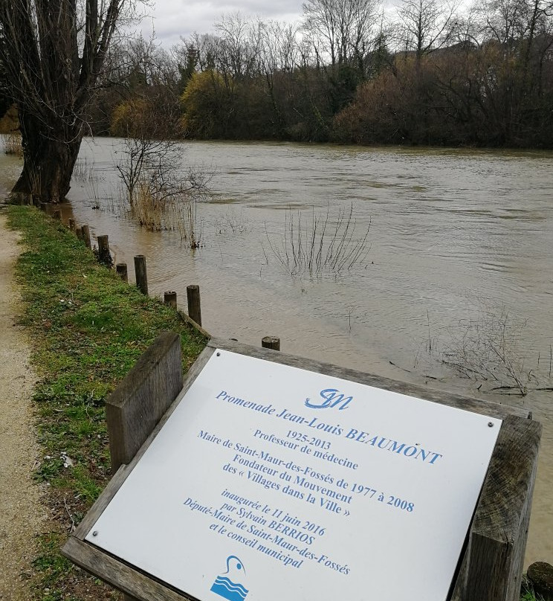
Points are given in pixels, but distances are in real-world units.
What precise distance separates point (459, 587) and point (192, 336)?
5.12 m

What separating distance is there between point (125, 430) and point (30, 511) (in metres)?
1.79

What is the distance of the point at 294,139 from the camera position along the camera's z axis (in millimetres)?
50938

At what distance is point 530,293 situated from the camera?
9.93 meters

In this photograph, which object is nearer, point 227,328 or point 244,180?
point 227,328

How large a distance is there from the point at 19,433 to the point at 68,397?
60cm

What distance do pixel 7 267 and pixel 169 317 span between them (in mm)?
3665

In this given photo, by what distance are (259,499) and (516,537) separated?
2.59 feet

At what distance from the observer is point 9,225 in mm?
12930

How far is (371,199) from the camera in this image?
1912 centimetres

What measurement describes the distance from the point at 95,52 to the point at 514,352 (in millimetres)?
13250

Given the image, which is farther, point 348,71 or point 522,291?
point 348,71

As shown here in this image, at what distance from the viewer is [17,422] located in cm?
449

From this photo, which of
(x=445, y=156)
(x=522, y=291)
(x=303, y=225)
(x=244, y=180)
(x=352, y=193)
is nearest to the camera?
(x=522, y=291)

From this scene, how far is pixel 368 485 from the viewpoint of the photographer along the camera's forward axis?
76.1 inches

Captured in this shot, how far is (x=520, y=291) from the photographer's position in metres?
10.0

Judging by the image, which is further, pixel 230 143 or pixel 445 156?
pixel 230 143

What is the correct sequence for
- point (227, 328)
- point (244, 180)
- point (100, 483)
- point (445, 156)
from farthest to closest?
point (445, 156)
point (244, 180)
point (227, 328)
point (100, 483)

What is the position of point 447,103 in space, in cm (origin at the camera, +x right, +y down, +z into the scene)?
(1134, -1301, 4053)

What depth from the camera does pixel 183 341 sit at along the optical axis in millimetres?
6410

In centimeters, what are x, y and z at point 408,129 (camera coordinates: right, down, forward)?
(897, -1165, 4162)

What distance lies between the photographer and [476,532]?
1.59 meters

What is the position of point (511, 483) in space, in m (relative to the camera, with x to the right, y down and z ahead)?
(0.65, 0.50, 1.69)
